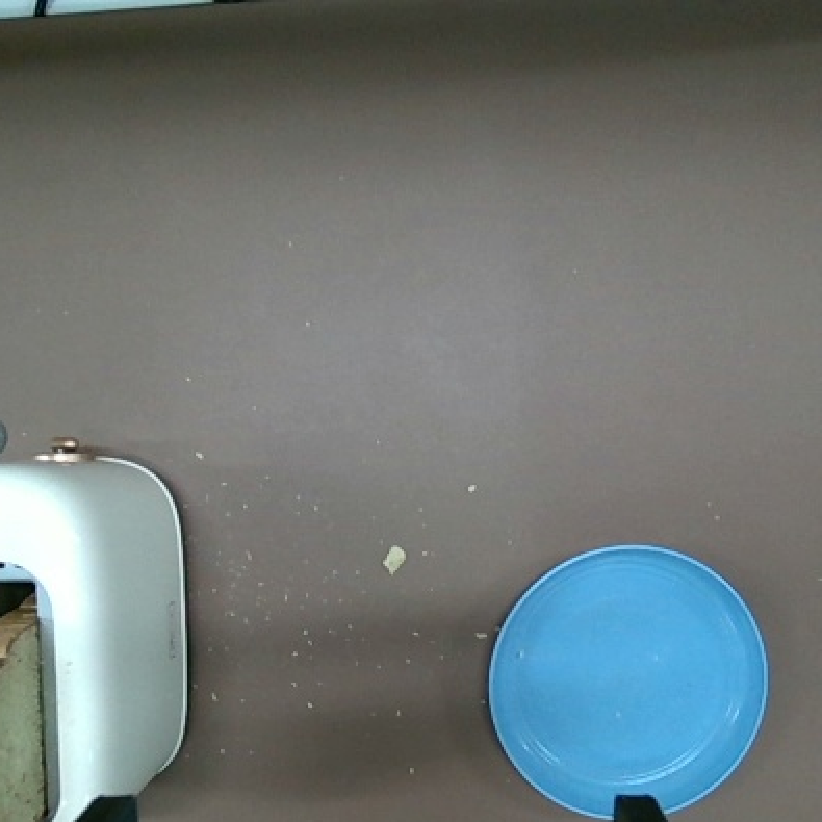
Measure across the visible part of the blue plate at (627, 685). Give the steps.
Real size ~ 19.8 cm
Edges: (489, 694), (766, 666)
Size in pixels = sqrt((766 - 489)**2 + (694 - 666)**2) = 278 px
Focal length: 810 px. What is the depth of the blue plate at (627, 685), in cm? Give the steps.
Depth = focal length * real size / size in pixels = 810 * 19.8 / 278 = 57.7 cm
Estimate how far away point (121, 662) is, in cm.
45.6
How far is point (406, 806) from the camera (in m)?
0.594
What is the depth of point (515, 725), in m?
0.578
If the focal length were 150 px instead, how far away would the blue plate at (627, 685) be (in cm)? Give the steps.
Depth = focal length * real size / size in pixels = 150 * 19.8 / 278 = 10.7 cm
